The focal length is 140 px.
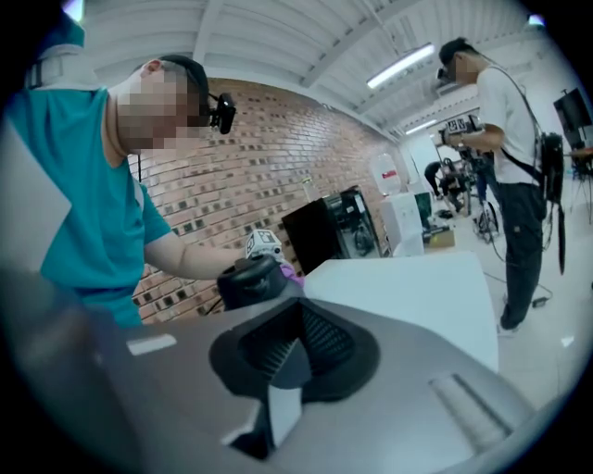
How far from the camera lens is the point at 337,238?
61.4 centimetres

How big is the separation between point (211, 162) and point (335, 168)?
1173 millimetres

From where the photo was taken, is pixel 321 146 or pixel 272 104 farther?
pixel 321 146

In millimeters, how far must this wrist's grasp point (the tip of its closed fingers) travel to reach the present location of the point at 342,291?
351

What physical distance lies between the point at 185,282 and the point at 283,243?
608mm

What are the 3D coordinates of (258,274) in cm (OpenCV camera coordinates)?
(-4.6, 4.9, 15.7)

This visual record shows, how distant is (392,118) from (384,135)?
591 mm

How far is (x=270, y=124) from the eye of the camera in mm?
985

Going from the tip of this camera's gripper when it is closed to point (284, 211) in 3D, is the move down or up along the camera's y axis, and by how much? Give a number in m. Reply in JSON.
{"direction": "up", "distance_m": 0.198}

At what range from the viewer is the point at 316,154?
49.10 inches

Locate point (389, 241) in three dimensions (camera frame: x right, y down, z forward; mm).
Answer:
(1044, 99, 1412)

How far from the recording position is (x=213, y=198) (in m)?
0.698

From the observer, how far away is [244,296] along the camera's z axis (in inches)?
5.86

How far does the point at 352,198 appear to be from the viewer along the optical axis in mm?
724

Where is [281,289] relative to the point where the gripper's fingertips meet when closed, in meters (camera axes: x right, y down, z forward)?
(-0.014, 0.020, 0.064)

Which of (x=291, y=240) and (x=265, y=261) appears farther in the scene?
(x=291, y=240)

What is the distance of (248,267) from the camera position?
162 mm

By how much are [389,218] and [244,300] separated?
1520mm

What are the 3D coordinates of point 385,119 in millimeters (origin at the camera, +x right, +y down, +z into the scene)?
(2594, -3301, 3010)

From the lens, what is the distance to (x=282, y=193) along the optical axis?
0.959m

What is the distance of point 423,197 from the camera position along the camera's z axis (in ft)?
6.032

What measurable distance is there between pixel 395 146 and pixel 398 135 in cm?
59.4

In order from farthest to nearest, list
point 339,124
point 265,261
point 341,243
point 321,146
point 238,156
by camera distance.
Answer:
point 339,124
point 321,146
point 238,156
point 341,243
point 265,261

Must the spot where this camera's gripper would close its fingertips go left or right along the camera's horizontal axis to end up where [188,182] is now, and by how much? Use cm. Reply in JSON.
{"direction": "left", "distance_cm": 58.4}

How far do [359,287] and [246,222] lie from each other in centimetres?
67.1

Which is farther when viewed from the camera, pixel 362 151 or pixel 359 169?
pixel 362 151

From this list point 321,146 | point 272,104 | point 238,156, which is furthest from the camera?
point 321,146
